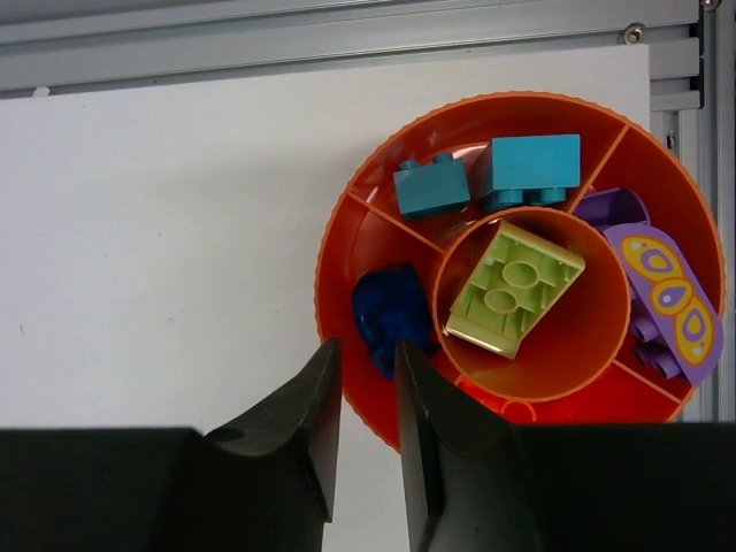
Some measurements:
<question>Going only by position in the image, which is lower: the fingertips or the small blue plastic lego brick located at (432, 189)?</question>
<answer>the fingertips</answer>
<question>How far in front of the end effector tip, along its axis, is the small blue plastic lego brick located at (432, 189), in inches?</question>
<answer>3.1</answer>
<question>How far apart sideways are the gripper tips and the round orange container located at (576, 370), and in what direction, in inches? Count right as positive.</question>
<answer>2.7</answer>
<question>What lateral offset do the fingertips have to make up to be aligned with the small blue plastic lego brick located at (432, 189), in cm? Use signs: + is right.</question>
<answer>2.8</answer>
